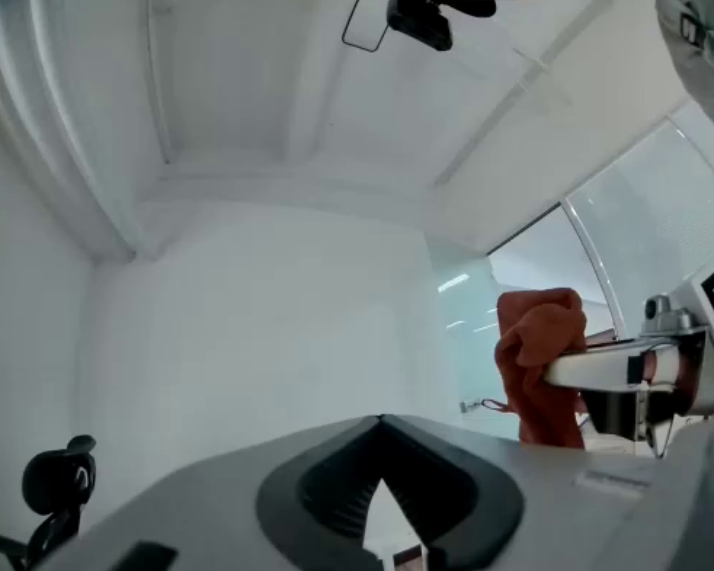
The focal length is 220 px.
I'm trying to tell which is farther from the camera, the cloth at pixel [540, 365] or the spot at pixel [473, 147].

the spot at pixel [473, 147]

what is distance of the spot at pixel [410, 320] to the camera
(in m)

1.495m

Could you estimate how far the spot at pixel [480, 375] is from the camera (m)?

1.451m

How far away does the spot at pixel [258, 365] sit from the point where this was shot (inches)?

43.2in

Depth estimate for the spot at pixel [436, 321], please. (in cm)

155.5cm

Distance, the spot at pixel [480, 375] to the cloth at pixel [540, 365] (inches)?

67.2in

